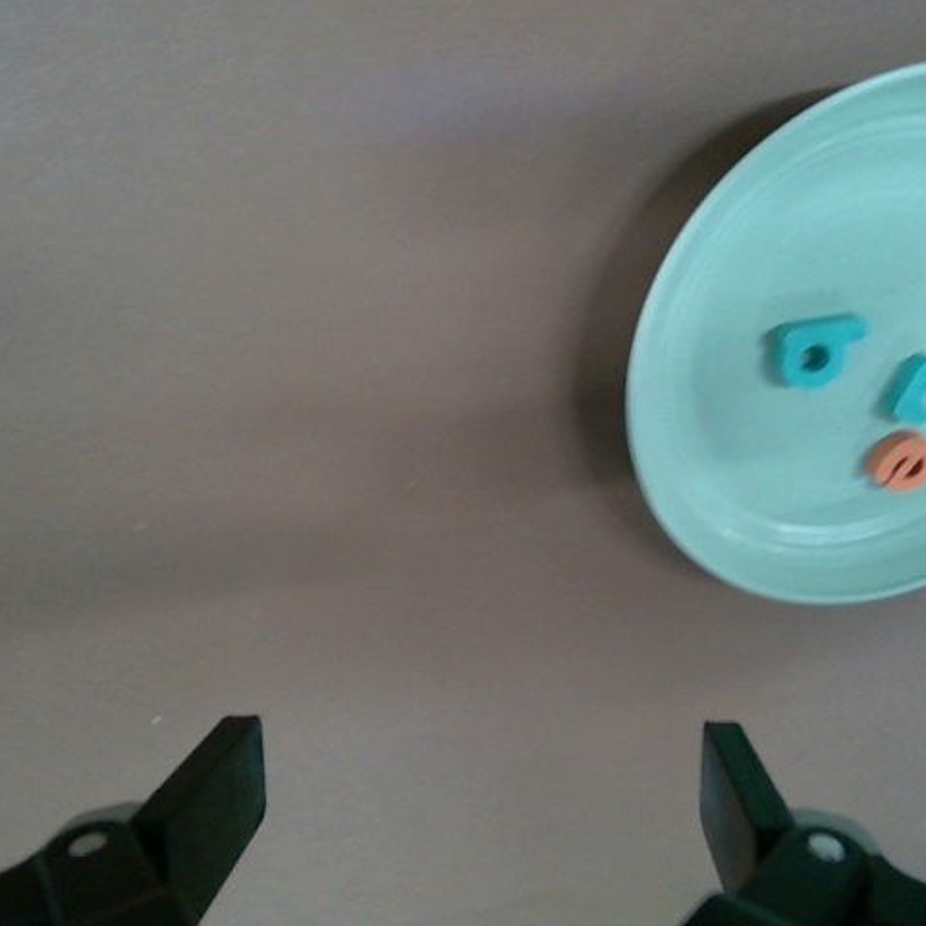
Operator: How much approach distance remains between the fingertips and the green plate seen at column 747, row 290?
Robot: About 4.3 inches along the axis.
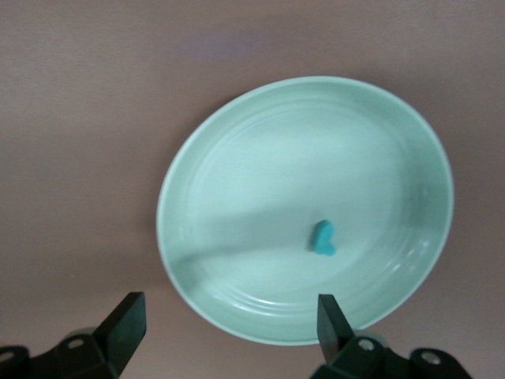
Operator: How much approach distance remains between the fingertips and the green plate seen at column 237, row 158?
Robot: About 1.9 inches along the axis.
